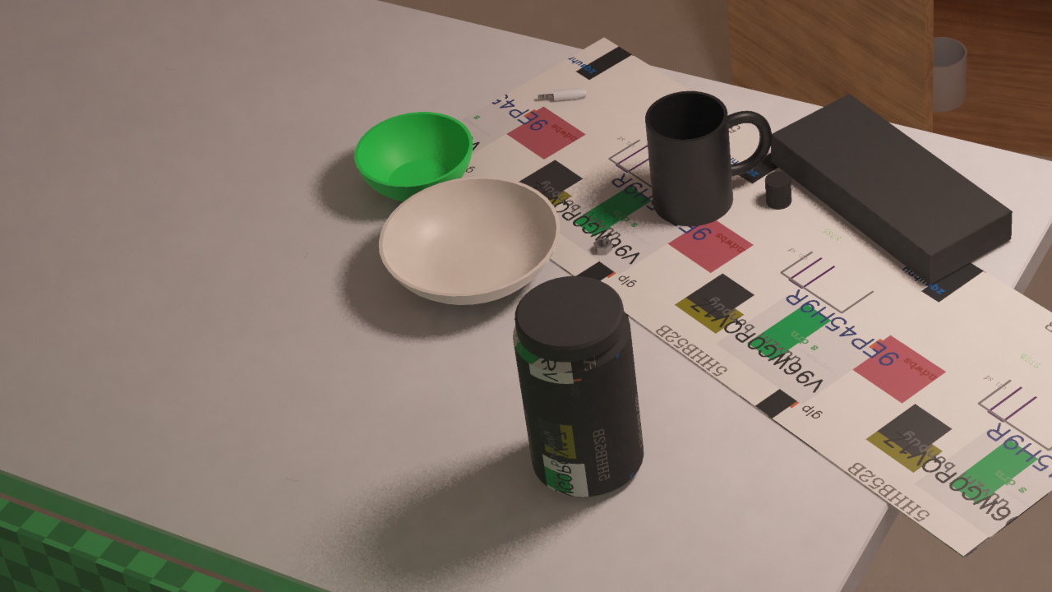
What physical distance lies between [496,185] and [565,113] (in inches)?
5.68

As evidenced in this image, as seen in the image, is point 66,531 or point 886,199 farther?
point 886,199

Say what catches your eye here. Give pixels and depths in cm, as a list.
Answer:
- box [891,188]: 186.7 cm
- plug [565,94]: 204.2 cm

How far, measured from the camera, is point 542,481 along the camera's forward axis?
1.705 metres

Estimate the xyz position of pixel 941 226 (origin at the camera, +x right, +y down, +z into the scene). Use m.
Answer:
(0.321, -0.054, 1.827)

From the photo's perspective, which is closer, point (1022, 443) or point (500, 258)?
point (1022, 443)

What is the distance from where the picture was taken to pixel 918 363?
5.779 ft

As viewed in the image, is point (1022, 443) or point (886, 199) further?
point (886, 199)

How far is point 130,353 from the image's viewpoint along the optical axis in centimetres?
186.9

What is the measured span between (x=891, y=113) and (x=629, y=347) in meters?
1.433

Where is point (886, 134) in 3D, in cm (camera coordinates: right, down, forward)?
(29.3, -13.1, 191.8)

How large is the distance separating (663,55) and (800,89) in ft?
1.203

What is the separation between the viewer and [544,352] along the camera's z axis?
1.607 meters

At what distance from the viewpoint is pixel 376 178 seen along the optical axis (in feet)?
6.492

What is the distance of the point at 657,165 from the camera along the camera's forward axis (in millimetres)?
1880

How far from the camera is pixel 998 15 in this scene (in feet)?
11.249

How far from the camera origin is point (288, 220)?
1970mm

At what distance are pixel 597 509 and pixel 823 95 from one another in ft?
4.956
